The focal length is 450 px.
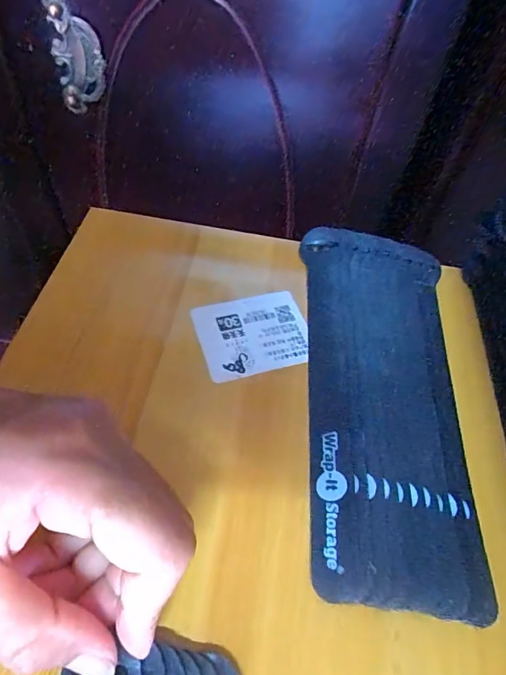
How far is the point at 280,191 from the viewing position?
0.457m

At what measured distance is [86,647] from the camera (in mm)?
137

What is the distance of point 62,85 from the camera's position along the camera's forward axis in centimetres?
37.1

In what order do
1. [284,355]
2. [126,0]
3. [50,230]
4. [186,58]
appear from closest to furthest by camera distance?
[284,355], [126,0], [186,58], [50,230]

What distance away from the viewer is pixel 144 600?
0.436 ft

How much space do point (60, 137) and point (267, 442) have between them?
1.124ft

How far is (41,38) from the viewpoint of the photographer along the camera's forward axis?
1.128ft

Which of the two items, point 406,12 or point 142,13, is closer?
point 142,13

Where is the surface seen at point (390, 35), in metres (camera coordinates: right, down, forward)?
(0.124, -0.273, 0.409)

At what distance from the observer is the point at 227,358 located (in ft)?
0.771

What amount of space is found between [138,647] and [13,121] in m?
0.412

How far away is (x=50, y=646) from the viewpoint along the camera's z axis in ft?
0.423

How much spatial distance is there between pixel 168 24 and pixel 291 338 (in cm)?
27.1

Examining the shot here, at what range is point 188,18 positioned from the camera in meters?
0.339

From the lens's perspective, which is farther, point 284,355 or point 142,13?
point 142,13

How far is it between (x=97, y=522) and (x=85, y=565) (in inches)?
1.82

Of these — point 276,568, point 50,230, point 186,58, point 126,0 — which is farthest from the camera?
point 50,230

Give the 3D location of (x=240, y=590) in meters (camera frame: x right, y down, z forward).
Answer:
(-0.005, 0.096, 0.172)

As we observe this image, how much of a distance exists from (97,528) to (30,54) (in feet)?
1.248

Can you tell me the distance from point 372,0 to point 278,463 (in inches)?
15.28

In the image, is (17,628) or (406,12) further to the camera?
(406,12)

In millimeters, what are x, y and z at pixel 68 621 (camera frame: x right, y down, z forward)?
(-55, 84, 135)

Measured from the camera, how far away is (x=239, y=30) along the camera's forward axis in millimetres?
336
